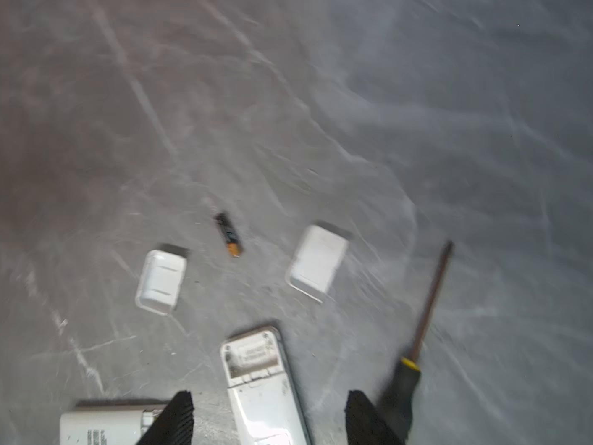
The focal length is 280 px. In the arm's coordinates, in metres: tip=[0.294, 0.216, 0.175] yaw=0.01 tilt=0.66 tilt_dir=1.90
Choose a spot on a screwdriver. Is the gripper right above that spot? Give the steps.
Screwdriver: pixel (393, 406)
Going straight down, the gripper lands at: (309, 334)
Error right in the image ≈ 0.065 m
Error up in the image ≈ -0.049 m
Image right, in the arm's axes = (cos(yaw), sin(yaw)) = (cos(0.01), sin(0.01)) = (1.000, 0.010)
Image up, in the arm's axes = (-sin(yaw), cos(yaw)) = (-0.010, 1.000)
Move = error right × image right + error up × image up = 0.065 × (1.000, 0.010) + (-0.049) × (-0.010, 1.000) = (0.065, -0.048) m
Target = tip + move = (0.294, 0.216) + (0.065, -0.048) = (0.359, 0.168) m
Length of the move = √(0.065² + (-0.048)²) = 0.081 m
Lined up (within 0.02 m)? 0.081 ≥ 0.02, so no
